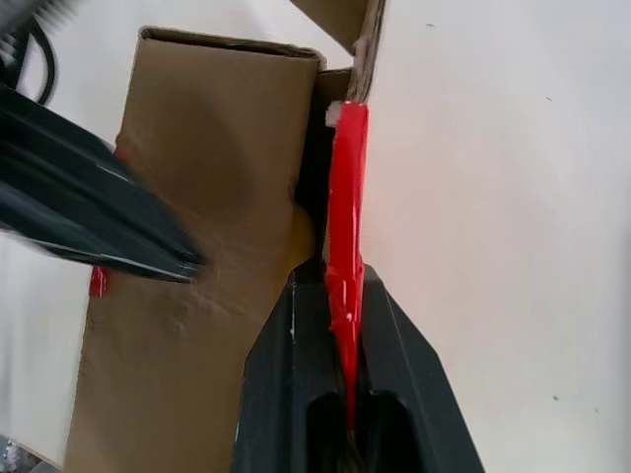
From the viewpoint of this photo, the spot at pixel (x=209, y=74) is 10.9 cm away.
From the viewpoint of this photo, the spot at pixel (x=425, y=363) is 6.1 cm away.
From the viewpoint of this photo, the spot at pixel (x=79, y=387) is 12.0 cm away.
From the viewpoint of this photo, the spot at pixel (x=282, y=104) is 10.1 cm away.
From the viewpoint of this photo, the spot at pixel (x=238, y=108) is 10.6 cm away.
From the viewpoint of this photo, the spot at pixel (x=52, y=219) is 8.7 cm away.
